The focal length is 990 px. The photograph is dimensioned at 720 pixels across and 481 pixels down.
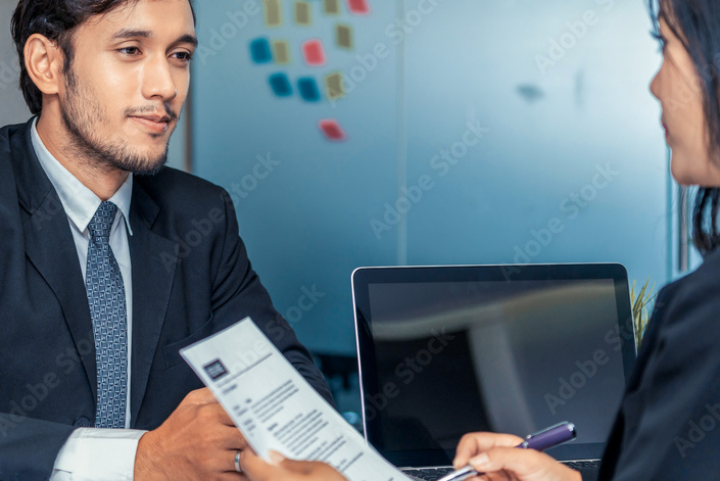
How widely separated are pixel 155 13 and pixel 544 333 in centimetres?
82

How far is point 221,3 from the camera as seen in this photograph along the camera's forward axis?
4.68 m

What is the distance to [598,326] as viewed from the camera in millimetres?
1509

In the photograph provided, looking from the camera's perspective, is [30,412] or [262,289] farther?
[262,289]

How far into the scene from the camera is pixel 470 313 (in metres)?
1.46

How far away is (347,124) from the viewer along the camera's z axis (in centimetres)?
442

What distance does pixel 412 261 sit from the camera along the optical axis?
169 inches

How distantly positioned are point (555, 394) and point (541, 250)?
254 cm

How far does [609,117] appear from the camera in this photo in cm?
378

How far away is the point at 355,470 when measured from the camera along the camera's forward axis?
1097 millimetres

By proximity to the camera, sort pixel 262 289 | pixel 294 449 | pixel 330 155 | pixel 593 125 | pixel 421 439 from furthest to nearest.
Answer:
pixel 330 155 → pixel 593 125 → pixel 262 289 → pixel 421 439 → pixel 294 449

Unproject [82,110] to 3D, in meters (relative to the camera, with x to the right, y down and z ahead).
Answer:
(-0.47, -0.22, 1.66)

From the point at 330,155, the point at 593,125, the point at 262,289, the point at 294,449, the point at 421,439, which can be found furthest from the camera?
the point at 330,155

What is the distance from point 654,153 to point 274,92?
69.9 inches

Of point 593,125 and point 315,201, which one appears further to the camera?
point 315,201

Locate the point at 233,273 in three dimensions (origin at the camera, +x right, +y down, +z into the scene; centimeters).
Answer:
(-24, 6, 187)

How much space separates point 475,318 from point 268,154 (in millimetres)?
3285

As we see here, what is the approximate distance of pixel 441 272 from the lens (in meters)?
1.47

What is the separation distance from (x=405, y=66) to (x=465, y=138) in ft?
1.39

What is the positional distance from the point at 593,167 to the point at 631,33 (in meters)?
0.52

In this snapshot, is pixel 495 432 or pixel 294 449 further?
pixel 495 432

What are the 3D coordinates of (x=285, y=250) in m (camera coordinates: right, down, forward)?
(-0.35, 0.05, 4.68)

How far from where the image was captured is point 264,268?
4.78m
